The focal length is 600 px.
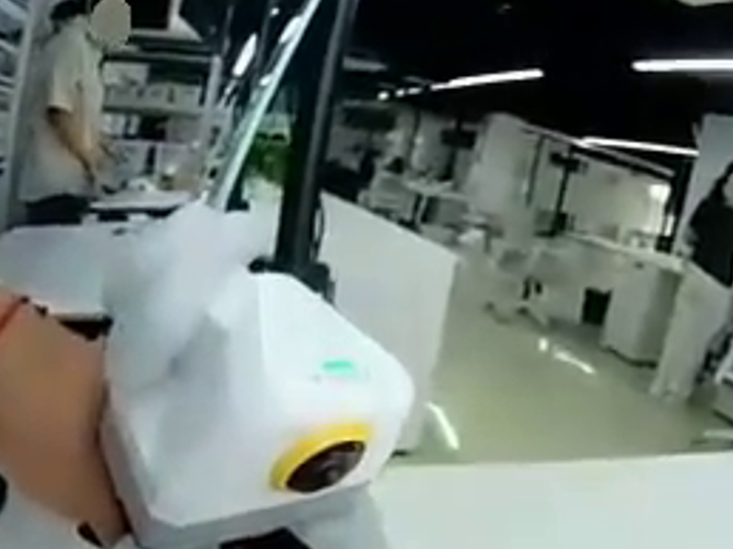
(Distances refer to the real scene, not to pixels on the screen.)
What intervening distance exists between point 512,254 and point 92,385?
15.747 ft

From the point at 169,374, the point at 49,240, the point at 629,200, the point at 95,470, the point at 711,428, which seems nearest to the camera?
the point at 169,374

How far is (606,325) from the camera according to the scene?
413.0cm

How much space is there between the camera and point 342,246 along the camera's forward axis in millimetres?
1923

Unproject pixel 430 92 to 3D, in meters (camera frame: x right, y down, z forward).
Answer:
(0.547, -1.720, 5.434)

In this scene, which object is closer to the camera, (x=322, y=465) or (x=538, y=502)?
(x=322, y=465)

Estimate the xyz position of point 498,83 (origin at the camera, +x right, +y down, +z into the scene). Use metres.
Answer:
(1.175, -1.837, 5.391)

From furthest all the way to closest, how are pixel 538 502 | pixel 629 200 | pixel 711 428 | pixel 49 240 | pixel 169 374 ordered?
pixel 629 200 > pixel 711 428 > pixel 49 240 > pixel 538 502 > pixel 169 374

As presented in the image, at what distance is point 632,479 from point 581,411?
2476 mm

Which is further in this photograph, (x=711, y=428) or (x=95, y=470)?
(x=711, y=428)

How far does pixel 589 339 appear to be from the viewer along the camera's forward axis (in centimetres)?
426.1

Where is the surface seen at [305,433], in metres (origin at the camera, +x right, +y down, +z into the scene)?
(-0.014, 0.035, 0.129)

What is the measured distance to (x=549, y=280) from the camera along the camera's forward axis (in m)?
4.63

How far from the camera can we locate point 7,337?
18.0 centimetres

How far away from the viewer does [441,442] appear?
228.3 cm

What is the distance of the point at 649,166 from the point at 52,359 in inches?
226.15

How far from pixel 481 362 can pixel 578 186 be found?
255.9 centimetres

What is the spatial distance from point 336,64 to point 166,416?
0.44m

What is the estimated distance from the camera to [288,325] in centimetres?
14.1

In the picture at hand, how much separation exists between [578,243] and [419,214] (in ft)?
4.62

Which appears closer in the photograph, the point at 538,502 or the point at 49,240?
the point at 538,502

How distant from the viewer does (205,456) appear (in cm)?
12.8

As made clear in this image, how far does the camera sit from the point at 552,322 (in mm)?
4583
